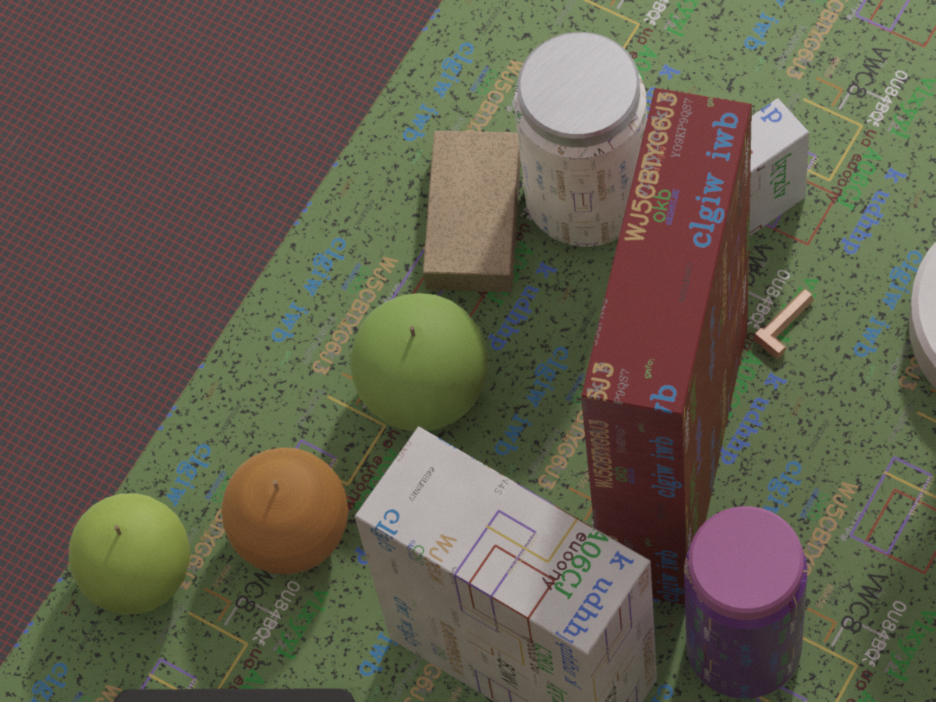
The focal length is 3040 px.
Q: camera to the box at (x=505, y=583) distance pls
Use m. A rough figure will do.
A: 1.6 m
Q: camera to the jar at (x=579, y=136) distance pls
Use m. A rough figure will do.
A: 1.8 m
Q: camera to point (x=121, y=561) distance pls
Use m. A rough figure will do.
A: 1.8 m
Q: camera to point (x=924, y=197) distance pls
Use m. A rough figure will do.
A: 1.9 m
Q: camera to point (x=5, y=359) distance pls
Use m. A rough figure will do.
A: 2.9 m
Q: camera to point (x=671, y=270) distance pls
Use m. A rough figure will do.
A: 1.6 m
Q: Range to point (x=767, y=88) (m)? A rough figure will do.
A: 2.0 m
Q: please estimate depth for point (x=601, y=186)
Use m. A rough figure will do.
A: 1.8 m
